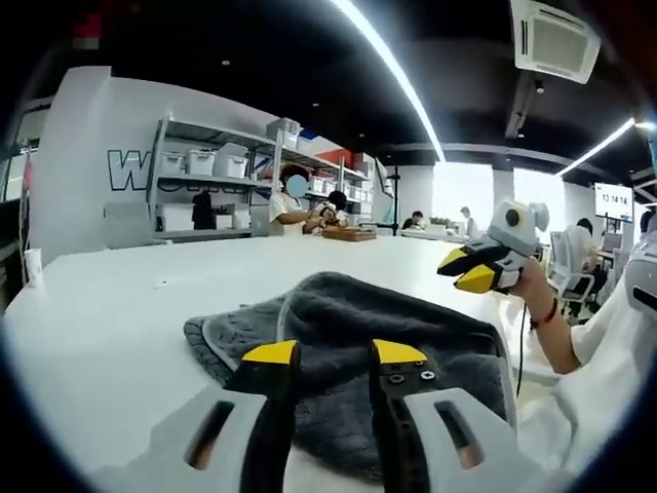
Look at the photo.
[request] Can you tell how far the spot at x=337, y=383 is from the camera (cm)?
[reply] 15.5
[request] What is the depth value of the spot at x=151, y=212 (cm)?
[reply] 140.8
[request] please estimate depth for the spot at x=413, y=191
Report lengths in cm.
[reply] 570.3
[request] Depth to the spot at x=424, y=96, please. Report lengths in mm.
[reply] 2564
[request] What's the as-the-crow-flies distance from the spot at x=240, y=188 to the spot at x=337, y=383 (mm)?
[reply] 3129
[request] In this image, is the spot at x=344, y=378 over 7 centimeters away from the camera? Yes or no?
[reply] Yes
